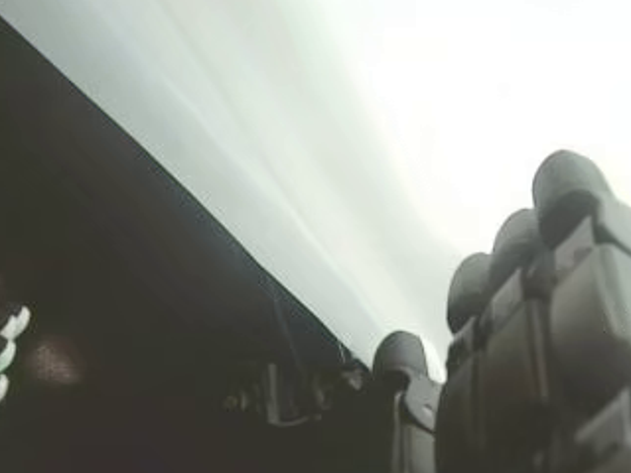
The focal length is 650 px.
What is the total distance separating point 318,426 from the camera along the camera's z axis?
468 millimetres

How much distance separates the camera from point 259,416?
0.449 m

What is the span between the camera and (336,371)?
477mm

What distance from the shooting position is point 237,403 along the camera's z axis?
0.445 meters
